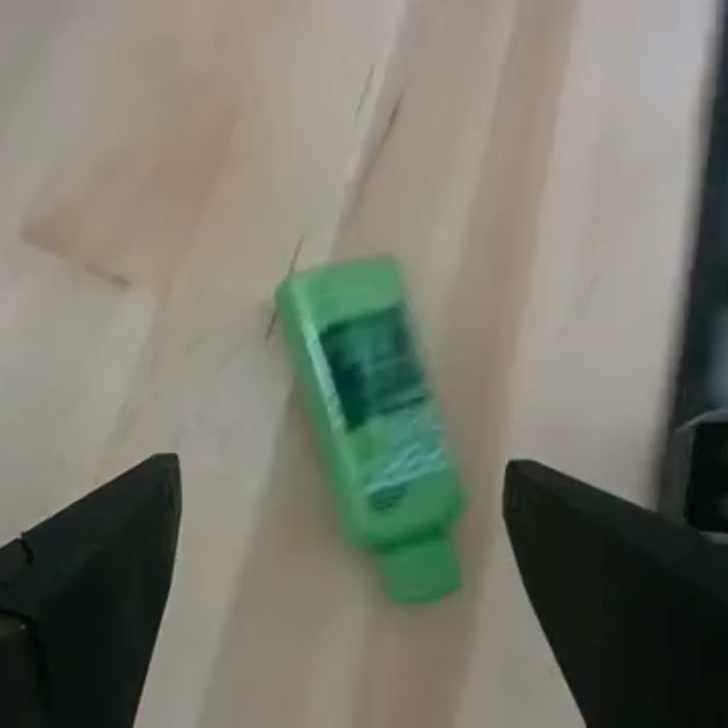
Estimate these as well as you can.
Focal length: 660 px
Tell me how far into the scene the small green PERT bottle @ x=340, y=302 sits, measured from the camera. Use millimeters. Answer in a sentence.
The small green PERT bottle @ x=340, y=302 appears at a camera distance of 184 millimetres.
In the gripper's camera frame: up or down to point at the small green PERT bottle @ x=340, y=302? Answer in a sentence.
To line up on the small green PERT bottle @ x=340, y=302, the camera view shows the gripper should go up.
